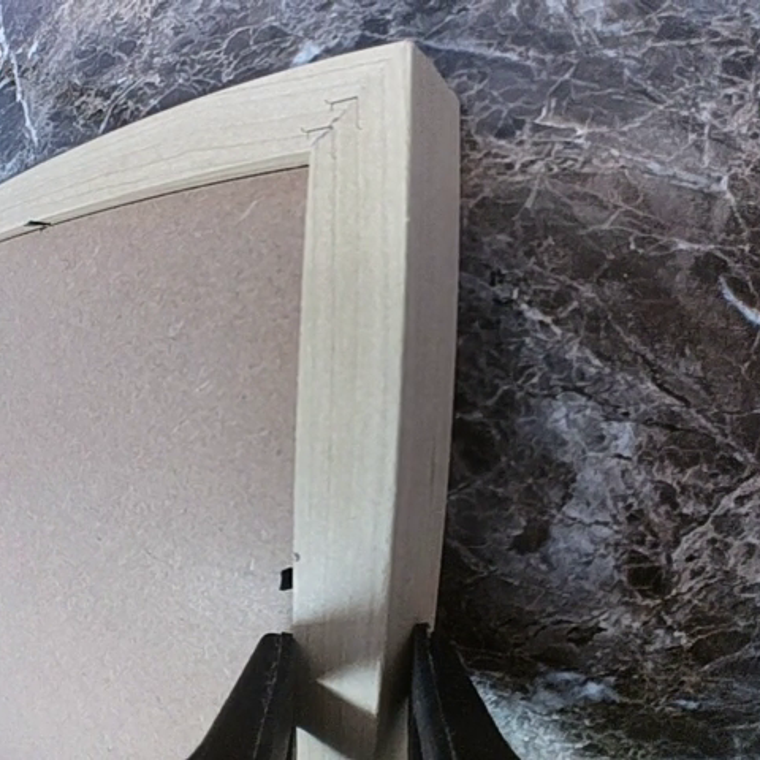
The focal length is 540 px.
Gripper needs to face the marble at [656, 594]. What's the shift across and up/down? Right 54 mm, up 18 mm.
